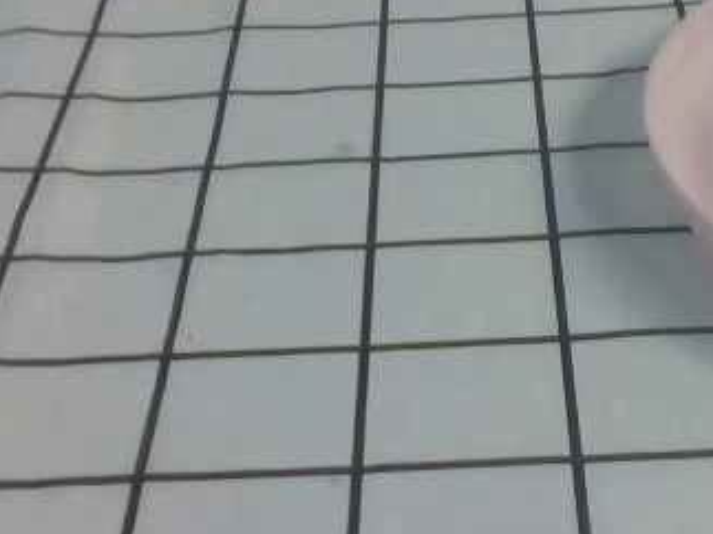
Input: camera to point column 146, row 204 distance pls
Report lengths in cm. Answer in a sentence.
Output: In this image, the depth of point column 146, row 204 is roughly 38.7 centimeters.
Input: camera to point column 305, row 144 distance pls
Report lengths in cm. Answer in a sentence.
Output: In this image, the depth of point column 305, row 144 is roughly 40.3 centimeters.
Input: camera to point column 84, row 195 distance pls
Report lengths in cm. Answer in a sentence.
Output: In this image, the depth of point column 84, row 195 is roughly 39.4 centimeters.
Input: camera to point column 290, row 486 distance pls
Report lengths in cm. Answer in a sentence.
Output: In this image, the depth of point column 290, row 486 is roughly 29.5 centimeters.
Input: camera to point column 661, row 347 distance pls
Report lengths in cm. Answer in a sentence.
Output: In this image, the depth of point column 661, row 347 is roughly 31.5 centimeters.
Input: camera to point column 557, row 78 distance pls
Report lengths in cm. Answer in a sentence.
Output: In this image, the depth of point column 557, row 78 is roughly 41.6 centimeters.
